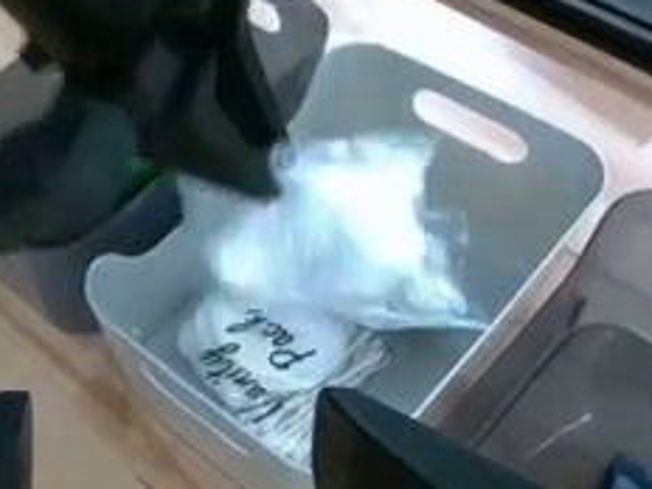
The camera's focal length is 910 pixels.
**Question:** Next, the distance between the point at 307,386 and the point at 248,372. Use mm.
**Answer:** They're about 26 millimeters apart.

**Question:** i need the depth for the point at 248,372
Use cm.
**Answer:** The depth is 40.3 centimeters.

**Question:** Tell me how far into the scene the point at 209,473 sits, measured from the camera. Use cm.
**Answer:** About 40.1 centimeters.

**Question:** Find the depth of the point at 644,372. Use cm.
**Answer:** Its depth is about 44.4 centimeters.

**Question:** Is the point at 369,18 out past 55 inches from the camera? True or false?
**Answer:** false

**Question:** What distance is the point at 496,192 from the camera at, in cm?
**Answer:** Close to 46.1 centimeters.

